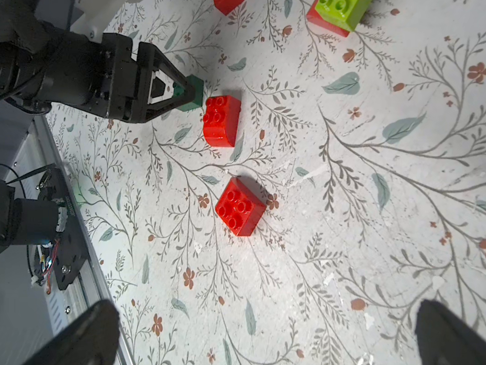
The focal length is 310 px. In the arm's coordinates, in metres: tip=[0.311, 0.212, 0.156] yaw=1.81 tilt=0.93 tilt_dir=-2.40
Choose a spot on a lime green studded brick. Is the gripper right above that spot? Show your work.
Lime green studded brick: at (344, 1)
Spot straight below the gripper: (388, 283)
Gap right in the picture ≈ -0.002 m
Gap up in the picture ≈ 0.188 m
Picture right, in the arm's axes = (cos(yaw), sin(yaw)) = (cos(1.81), sin(1.81)) = (-0.237, 0.972)
Picture up, in the arm's axes = (-sin(yaw), cos(yaw)) = (-0.972, -0.237)
Move = gap right · picture right + gap up · picture up = -0.002 · (-0.237, 0.972) + 0.188 · (-0.972, -0.237) = (-0.182, -0.046) m
New position = tip + move = (0.311, 0.212) + (-0.182, -0.046) = (0.129, 0.166) m
Distance to move = √((-0.182)² + (-0.046)²) = 0.188 m
Lined up (within 0.02 m)? 0.188 ≥ 0.02, so no
